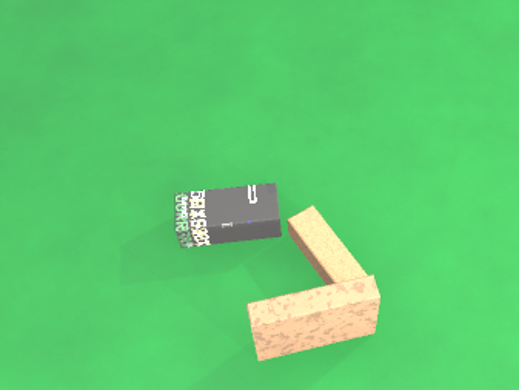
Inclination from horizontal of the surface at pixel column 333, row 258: 0 degrees
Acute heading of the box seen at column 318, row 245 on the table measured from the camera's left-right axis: 59 degrees
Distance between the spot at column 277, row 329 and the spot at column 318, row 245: 0.067 m
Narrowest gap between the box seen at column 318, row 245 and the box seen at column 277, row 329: 0.007 m
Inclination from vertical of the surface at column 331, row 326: 0 degrees
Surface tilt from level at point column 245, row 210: 0 degrees
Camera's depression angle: 56 degrees
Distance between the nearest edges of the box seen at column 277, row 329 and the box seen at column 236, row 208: 0.062 m
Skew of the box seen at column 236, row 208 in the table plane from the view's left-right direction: 4 degrees
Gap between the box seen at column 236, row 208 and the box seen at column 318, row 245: 0.004 m
